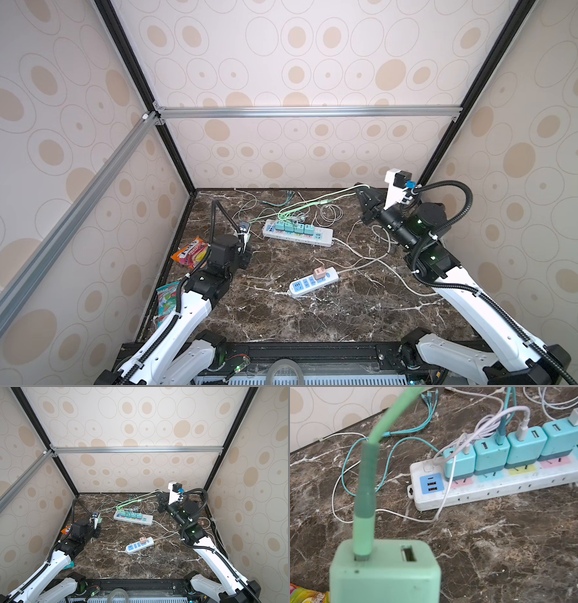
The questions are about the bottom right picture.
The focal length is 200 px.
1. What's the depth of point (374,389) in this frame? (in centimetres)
47.9 cm
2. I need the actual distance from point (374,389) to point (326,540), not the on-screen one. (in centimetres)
36.5 cm
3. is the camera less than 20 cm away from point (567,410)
no
